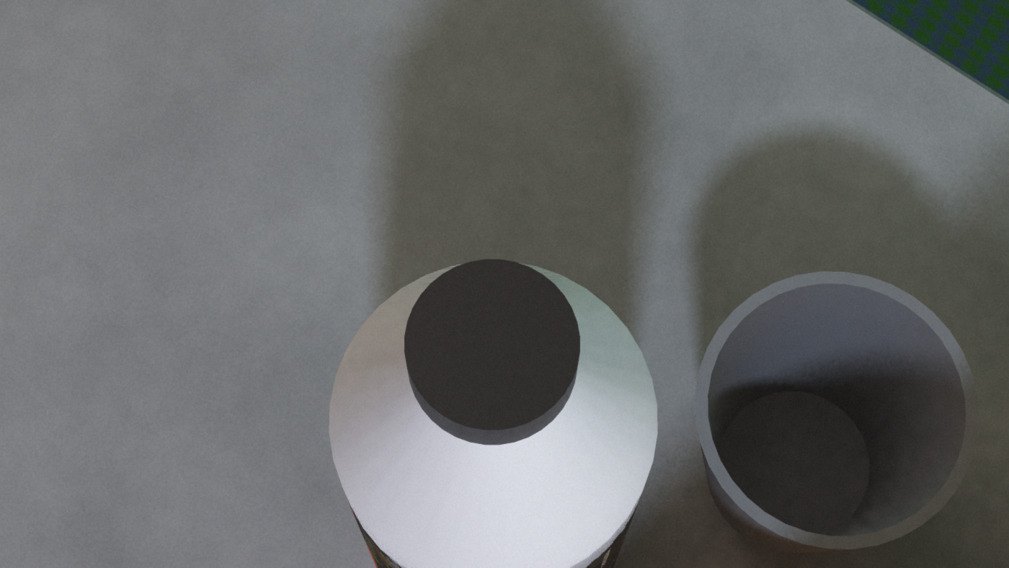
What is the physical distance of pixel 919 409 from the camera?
513mm

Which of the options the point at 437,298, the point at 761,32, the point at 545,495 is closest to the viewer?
the point at 437,298

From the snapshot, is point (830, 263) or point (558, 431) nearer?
point (558, 431)

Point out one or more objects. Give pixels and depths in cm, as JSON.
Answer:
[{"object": "bottle", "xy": [493, 422], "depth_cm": 34.9}]

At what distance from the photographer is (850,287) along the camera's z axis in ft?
1.614

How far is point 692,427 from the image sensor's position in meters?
0.560

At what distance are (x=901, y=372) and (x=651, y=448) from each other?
0.126m

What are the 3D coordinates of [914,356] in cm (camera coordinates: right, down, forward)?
(9.9, 1.8, 50.4)

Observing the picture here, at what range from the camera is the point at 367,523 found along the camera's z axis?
40.7 centimetres

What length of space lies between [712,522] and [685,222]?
8.4cm

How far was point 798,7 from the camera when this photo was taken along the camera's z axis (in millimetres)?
592

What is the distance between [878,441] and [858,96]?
0.336ft

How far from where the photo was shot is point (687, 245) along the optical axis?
57.3cm

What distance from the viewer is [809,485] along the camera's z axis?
55.1cm

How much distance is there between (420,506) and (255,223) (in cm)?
20.0

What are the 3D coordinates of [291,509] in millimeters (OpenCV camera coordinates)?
(-57, 60, 554)

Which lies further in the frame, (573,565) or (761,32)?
(761,32)

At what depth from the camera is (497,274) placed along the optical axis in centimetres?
35.6
